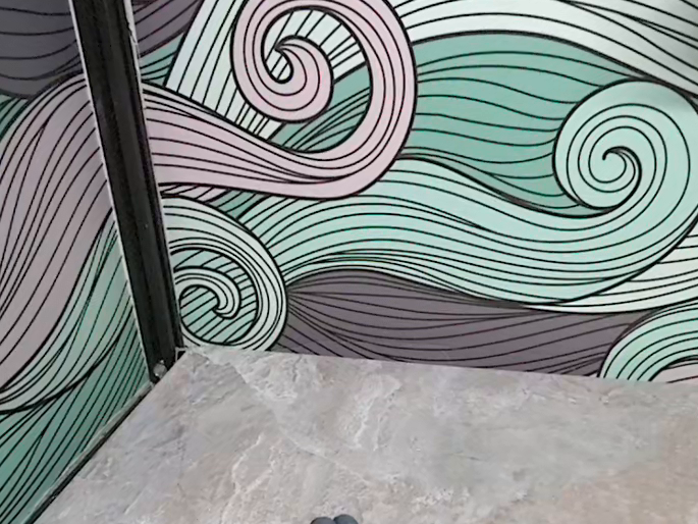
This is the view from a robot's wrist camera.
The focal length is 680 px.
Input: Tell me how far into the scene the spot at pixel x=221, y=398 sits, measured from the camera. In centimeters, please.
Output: 62.4cm
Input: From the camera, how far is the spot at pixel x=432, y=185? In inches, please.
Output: 25.3in
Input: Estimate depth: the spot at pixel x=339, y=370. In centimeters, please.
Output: 65.8cm
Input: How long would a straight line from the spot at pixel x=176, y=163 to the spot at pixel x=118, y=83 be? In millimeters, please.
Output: 78mm
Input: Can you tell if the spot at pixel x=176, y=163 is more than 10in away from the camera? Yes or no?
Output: yes
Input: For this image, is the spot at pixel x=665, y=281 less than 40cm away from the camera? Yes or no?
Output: no
